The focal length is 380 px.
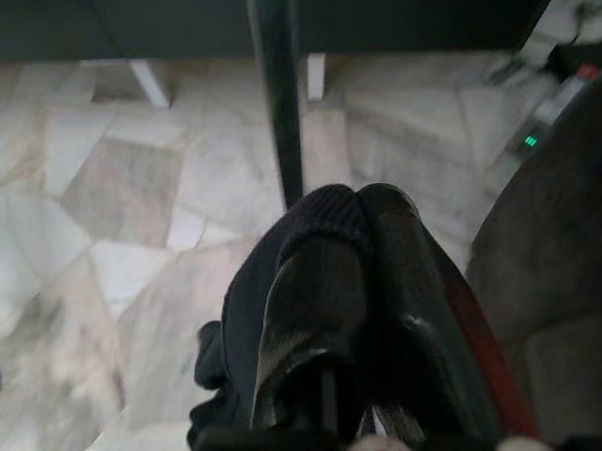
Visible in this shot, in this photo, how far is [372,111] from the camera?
93.1cm

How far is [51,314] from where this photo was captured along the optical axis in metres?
0.77

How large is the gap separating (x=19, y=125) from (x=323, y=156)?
788 mm

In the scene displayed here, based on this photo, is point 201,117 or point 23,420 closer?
point 23,420

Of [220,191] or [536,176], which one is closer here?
[536,176]

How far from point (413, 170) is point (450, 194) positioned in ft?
0.31

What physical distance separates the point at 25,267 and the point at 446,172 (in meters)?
0.94

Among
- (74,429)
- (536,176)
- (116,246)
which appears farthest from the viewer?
(116,246)

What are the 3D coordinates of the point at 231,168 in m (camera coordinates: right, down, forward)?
(-0.161, -0.122, 0.890)

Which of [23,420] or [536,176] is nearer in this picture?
[536,176]

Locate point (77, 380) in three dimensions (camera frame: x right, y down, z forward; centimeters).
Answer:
(-41.9, 29.8, 71.4)

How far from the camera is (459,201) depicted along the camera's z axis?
81.7 cm

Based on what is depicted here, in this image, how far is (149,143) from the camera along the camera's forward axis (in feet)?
3.06

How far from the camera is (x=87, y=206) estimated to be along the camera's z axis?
0.87 metres

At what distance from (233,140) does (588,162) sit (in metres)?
0.72

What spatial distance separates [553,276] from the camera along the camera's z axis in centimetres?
42.4

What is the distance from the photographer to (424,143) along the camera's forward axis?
2.896 ft

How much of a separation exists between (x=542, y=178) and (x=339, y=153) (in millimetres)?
488

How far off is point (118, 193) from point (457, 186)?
2.508 ft

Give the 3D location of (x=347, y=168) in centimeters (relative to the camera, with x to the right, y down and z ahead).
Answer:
(10.5, -11.9, 86.8)

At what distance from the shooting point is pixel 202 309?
75.8 cm

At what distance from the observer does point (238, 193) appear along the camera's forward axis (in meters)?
0.86

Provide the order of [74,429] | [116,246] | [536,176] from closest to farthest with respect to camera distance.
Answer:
[536,176] → [74,429] → [116,246]
